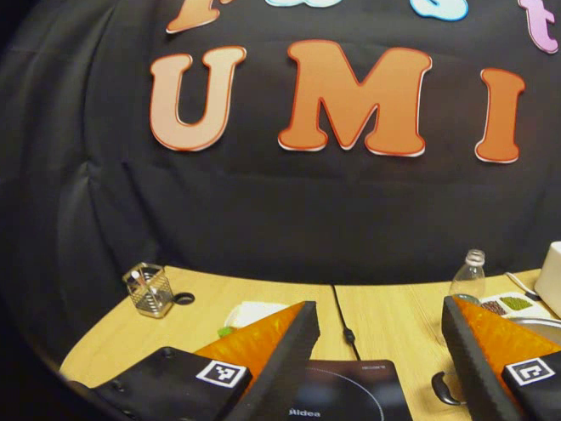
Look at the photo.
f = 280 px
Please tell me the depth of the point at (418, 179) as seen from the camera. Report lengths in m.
0.605 m.
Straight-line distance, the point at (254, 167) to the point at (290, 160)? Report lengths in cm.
9.7 cm.
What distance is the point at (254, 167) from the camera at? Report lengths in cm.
69.5 cm.
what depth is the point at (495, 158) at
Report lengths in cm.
53.4 cm.
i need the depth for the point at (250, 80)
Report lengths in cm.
63.5 cm.
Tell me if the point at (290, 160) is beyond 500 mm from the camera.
Yes.
